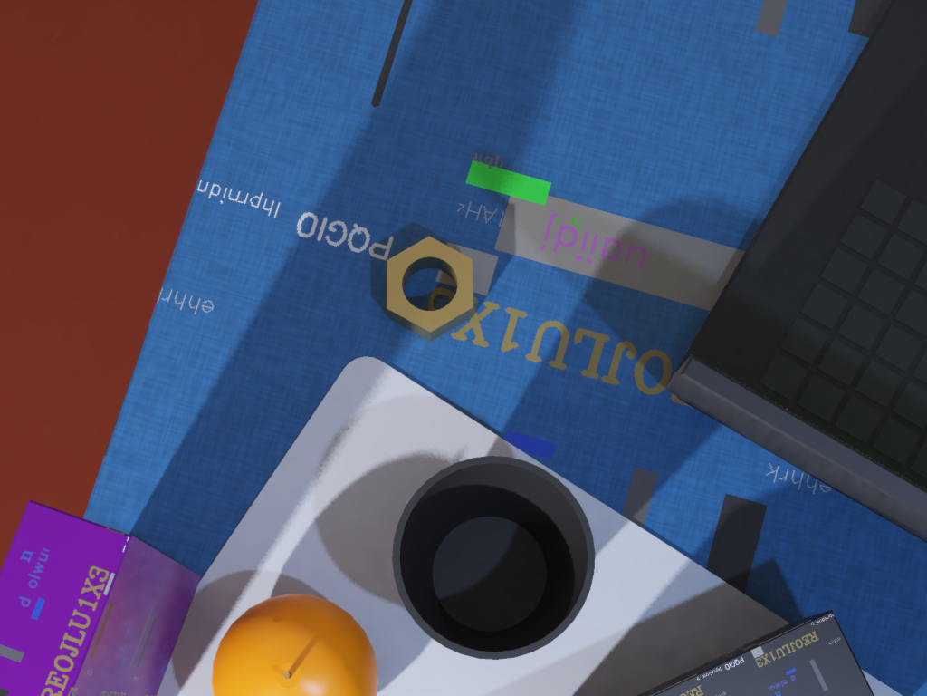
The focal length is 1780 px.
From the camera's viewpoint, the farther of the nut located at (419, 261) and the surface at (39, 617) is the nut located at (419, 261).
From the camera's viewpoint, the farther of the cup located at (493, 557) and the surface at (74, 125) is the surface at (74, 125).
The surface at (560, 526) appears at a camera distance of 74.2 cm.
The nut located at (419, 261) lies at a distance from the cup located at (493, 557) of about 13.7 cm.
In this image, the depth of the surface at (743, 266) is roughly 81.0 cm.
